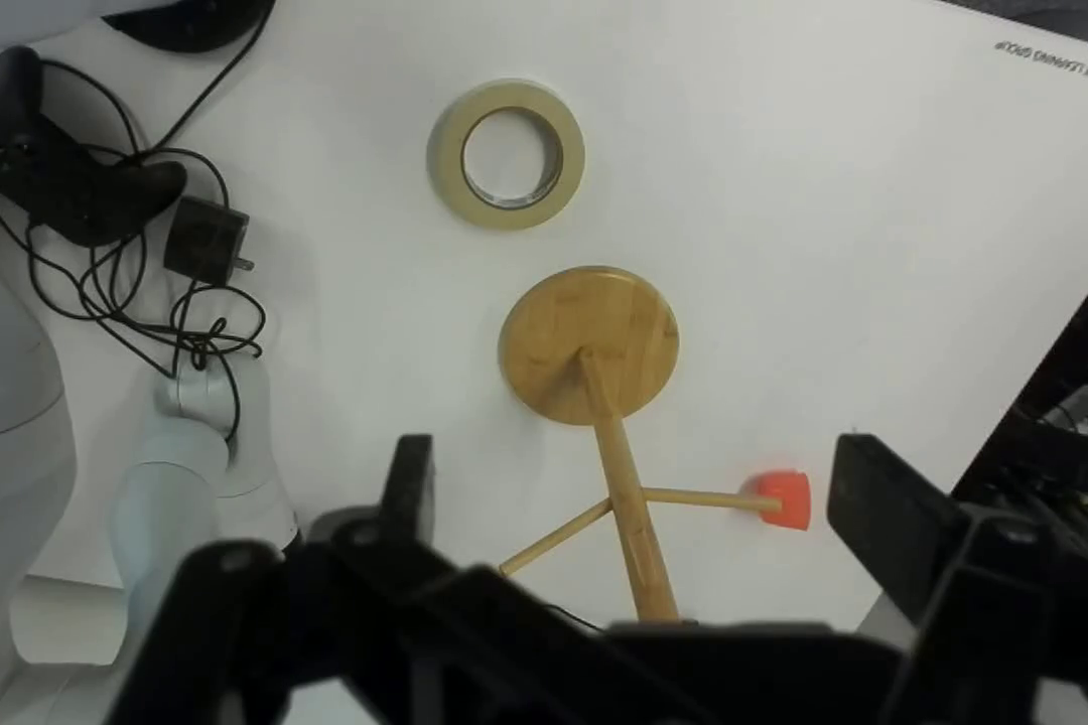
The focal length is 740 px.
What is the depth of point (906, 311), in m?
0.66
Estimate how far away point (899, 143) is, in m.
0.59
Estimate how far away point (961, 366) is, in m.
0.69
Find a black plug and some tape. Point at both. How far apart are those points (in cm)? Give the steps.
Black plug: at (208, 230), depth ≈ 59.3 cm
Tape: at (521, 97), depth ≈ 57.1 cm
Offset in the image plane ≈ 26.9 cm
Depth offset = 59.3 − 57.1 = 2.2 cm
Distance = √(offset in the image plane² + depth offset²) = √(26.9² + 2.2²) = 27.0 cm
